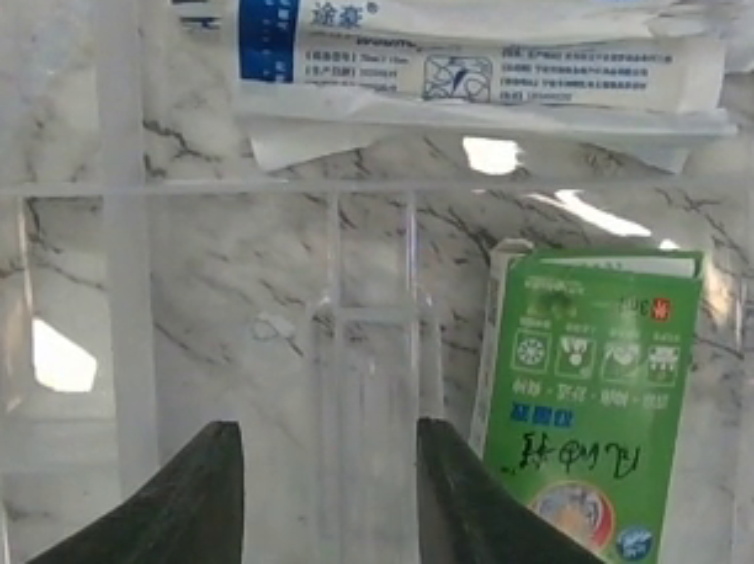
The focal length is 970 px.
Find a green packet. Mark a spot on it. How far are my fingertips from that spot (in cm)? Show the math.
Where the fingertips would meet: at (326, 441), depth ≈ 14.9 cm
Green packet: at (587, 355), depth ≈ 16.2 cm
Forward = object depth - fingertip depth = 16.2 - 14.9 = 1.3 cm
Right of the fingertips ≈ 4.3 cm
Down from the fingertips ≈ -1.2 cm
Distance = sqrt(forward^2 + right^2 + down^2) = sqrt(1.3^2 + 4.3^2 + (-1.2)^2) = 4.6 cm
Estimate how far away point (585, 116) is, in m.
0.158
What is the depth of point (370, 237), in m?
0.181
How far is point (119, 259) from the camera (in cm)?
18.0
